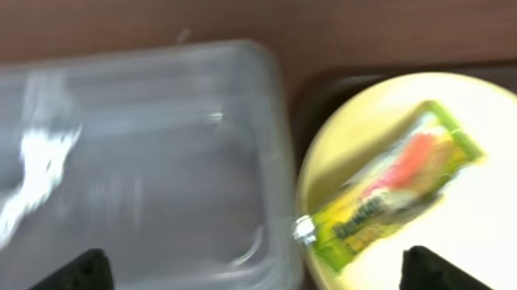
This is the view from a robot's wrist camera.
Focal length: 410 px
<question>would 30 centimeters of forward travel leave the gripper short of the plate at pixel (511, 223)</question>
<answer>no</answer>
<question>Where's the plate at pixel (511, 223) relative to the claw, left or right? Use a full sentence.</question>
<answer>Compared with the jaws, the plate at pixel (511, 223) is off to the right.</answer>
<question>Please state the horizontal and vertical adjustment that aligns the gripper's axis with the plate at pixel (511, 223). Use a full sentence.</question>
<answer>To center the plate at pixel (511, 223) on the tool axis, the gripper moves 17.5 centimeters to the right and 10.9 centimeters down.</answer>
